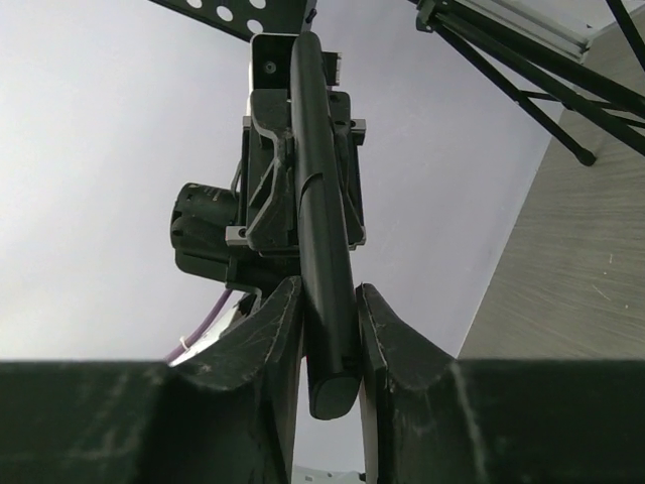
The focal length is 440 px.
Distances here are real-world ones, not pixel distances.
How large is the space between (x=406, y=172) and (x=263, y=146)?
1.830 ft

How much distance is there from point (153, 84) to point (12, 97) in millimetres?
227

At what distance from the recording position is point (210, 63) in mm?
741

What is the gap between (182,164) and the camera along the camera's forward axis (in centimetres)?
75.2

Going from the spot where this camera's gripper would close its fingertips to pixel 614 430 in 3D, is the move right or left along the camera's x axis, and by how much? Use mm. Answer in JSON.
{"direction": "right", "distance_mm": 18}

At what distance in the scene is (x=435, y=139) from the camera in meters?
0.78

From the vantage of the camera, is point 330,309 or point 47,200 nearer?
point 330,309

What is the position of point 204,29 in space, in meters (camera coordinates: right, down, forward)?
(-0.198, -0.355, 0.735)

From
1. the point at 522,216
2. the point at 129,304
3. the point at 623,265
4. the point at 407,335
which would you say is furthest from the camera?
the point at 129,304

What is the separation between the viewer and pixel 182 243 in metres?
0.34

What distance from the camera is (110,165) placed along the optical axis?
745 mm

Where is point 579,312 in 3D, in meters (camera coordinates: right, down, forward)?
(0.296, 0.081, 0.486)

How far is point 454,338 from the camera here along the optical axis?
769 mm

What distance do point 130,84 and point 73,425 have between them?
0.81m

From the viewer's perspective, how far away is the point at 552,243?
23.18 inches

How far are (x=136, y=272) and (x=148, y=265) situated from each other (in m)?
0.02

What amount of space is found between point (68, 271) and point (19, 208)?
0.13 m

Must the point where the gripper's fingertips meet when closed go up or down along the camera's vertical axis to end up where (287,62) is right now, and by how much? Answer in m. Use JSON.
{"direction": "up", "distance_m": 0.139}

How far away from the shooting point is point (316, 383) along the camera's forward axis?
110 millimetres

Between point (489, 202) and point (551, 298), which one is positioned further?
point (489, 202)

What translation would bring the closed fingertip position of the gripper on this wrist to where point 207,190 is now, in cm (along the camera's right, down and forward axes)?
(-9.2, -5.7, 19.1)

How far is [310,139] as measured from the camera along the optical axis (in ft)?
0.52

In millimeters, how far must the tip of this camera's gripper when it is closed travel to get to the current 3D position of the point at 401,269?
659

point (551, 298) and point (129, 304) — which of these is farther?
point (129, 304)

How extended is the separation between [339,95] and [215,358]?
225 mm

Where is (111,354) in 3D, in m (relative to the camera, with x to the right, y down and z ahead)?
(-0.367, 0.196, 0.769)

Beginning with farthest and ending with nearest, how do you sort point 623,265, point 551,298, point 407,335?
point 551,298 → point 623,265 → point 407,335
